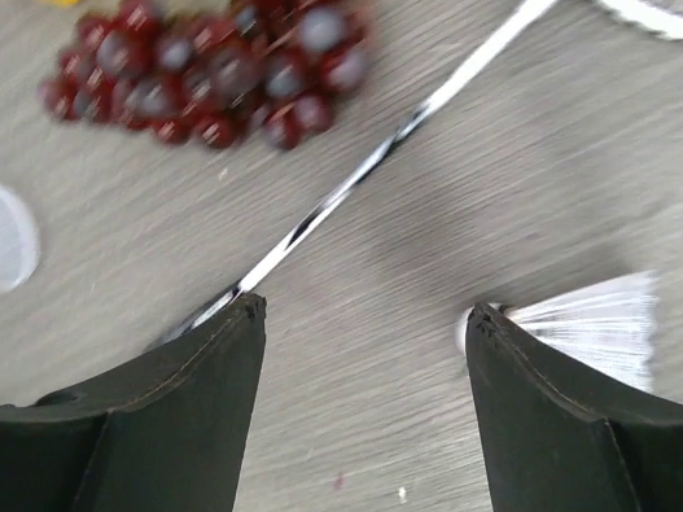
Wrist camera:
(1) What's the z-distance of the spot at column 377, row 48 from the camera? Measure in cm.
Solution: 24.1
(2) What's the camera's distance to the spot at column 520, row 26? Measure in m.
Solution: 0.216
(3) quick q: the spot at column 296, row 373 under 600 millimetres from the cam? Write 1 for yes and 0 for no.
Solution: 1
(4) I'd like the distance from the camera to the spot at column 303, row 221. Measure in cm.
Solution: 25.0
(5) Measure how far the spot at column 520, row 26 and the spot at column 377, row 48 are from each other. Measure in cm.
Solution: 6.6
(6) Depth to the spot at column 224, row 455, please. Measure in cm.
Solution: 11.4
